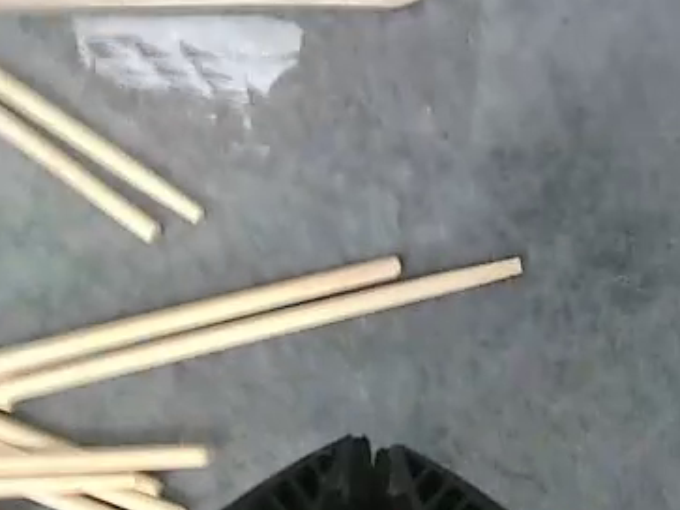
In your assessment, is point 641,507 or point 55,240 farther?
point 55,240

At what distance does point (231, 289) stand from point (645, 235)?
121 mm

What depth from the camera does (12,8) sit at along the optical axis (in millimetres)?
266

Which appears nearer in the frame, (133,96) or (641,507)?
(641,507)

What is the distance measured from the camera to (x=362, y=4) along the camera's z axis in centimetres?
25.3

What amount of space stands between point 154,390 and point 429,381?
7.9 centimetres

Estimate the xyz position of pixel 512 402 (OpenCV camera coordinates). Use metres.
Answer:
(0.049, 0.042, 0.235)

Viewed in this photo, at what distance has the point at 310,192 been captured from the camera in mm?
250

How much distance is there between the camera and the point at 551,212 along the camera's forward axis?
9.49 inches

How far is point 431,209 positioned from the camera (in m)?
0.24

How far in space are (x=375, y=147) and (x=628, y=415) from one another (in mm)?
106

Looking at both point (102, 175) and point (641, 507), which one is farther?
point (102, 175)

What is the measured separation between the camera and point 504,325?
238mm

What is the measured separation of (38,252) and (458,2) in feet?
0.47

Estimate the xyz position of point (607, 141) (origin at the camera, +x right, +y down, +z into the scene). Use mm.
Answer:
(78, -33, 242)

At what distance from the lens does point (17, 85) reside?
261 millimetres

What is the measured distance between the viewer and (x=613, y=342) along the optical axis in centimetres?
23.4

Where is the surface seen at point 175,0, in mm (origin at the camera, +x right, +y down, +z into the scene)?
(-46, -72, 258)

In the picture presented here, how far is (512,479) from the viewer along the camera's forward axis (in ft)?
0.76

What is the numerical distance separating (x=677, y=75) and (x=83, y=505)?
0.685 ft
